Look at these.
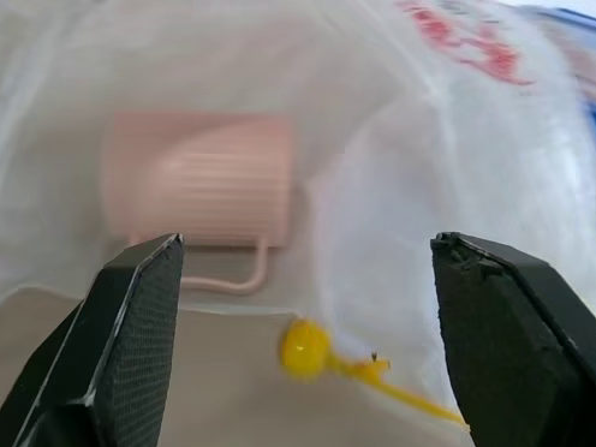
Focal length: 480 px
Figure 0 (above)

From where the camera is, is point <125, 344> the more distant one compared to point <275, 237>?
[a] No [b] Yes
a
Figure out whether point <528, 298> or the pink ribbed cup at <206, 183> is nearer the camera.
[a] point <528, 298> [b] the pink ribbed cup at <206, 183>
a
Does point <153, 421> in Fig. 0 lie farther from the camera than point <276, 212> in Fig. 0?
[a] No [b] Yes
a
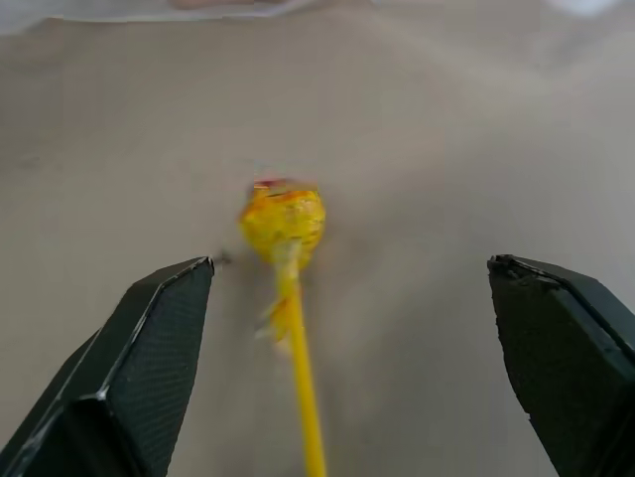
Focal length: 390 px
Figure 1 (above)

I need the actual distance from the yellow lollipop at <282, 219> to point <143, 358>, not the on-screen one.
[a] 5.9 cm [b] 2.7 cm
a
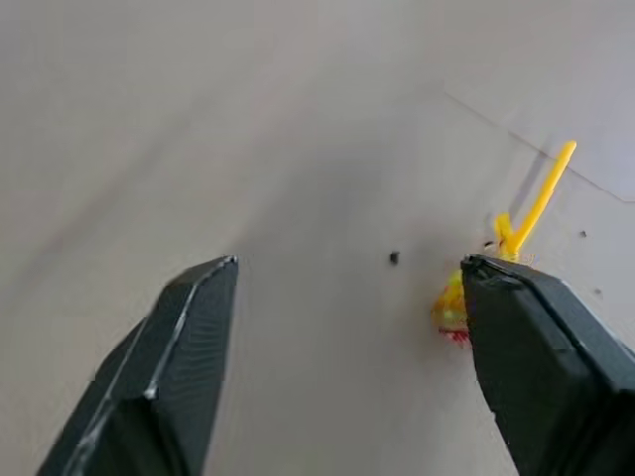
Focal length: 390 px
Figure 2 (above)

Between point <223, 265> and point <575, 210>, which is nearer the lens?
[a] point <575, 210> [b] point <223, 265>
b
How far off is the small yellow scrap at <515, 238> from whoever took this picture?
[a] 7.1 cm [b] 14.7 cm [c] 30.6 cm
b
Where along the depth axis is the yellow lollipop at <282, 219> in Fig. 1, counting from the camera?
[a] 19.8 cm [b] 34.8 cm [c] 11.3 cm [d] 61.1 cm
c
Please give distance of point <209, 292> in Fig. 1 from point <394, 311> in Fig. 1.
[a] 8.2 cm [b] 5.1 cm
b
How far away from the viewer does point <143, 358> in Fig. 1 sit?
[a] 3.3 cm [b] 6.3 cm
b
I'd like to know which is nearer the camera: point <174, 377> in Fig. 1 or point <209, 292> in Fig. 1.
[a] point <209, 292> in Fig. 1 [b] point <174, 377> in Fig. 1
b
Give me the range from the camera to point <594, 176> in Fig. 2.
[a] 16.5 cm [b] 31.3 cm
a
